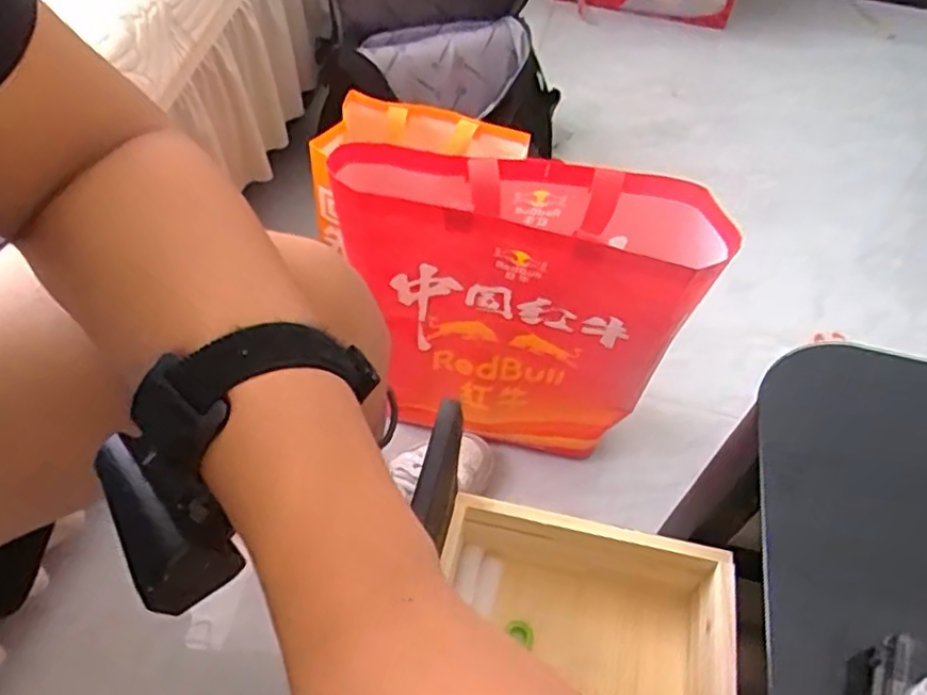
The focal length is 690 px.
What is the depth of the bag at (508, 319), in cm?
74.2
